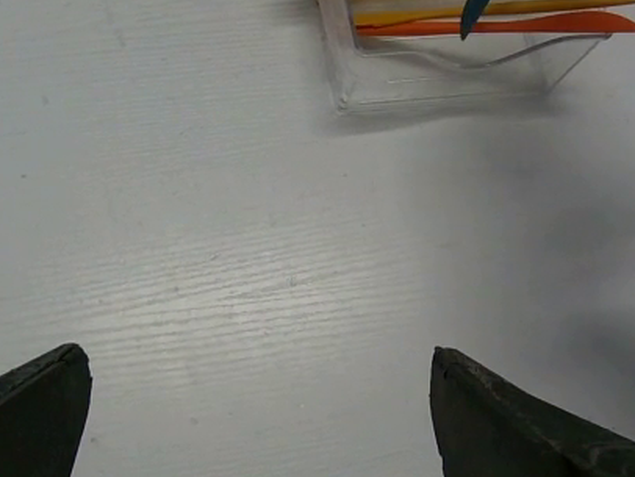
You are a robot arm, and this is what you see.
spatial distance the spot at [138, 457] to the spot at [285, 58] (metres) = 0.267
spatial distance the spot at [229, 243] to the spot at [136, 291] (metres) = 0.061
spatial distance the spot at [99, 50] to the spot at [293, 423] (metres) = 0.264
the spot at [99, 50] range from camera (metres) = 0.396
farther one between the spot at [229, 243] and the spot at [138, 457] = spot at [229, 243]
